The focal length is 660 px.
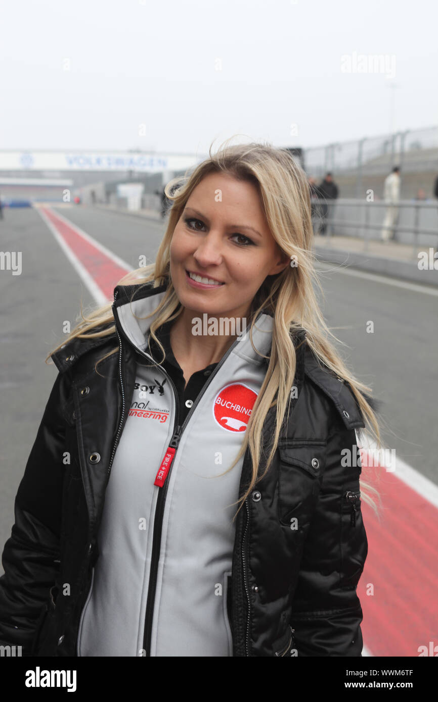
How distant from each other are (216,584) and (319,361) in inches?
24.9

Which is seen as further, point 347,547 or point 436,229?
point 436,229

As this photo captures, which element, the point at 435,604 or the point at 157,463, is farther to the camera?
the point at 435,604

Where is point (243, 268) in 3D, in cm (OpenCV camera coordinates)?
(6, -21, 170)

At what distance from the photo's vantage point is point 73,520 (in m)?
1.63

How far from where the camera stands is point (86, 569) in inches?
63.1

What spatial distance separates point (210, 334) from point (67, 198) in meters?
2.65

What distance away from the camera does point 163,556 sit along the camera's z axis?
1.59 metres

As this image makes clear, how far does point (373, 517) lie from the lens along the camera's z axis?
3.73 meters

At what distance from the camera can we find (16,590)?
1.73 meters

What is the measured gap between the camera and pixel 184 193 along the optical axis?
72.0 inches

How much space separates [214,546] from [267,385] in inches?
16.4

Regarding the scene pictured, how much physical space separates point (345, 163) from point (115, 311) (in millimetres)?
20572

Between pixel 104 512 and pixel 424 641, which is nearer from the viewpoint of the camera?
pixel 104 512

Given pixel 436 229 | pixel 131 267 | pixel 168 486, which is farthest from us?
pixel 436 229

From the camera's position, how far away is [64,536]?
1.66m

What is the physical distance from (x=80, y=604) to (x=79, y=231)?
85.0 feet

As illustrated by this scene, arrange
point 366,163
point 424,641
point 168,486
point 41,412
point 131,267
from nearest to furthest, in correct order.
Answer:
point 168,486 → point 424,641 → point 41,412 → point 131,267 → point 366,163

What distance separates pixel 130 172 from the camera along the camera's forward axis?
5931 cm

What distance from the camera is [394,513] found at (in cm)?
371

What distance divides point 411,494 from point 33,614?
8.82 feet

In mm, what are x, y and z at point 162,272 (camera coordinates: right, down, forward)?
(-170, -235, 2002)

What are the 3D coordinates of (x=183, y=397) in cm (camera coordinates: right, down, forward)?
(-9, 12, 170)
